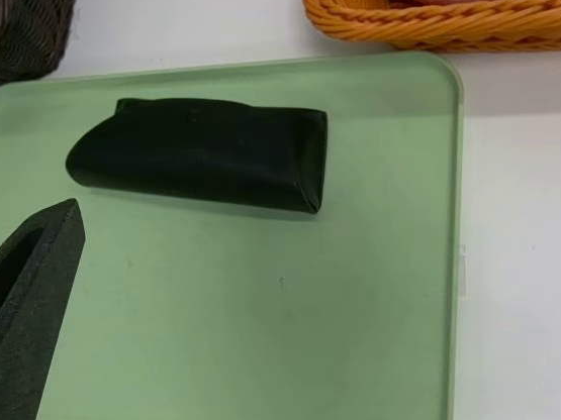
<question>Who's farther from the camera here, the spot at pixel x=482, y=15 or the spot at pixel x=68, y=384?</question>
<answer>The spot at pixel x=68, y=384.</answer>
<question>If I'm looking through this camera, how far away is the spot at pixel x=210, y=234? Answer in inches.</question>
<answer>17.4 in.</answer>
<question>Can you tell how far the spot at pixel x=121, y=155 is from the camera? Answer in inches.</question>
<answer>17.3 in.</answer>
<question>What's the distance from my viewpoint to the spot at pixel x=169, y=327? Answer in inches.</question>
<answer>16.9 in.</answer>
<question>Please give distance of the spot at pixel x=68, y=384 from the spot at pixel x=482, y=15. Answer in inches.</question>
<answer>13.5 in.</answer>
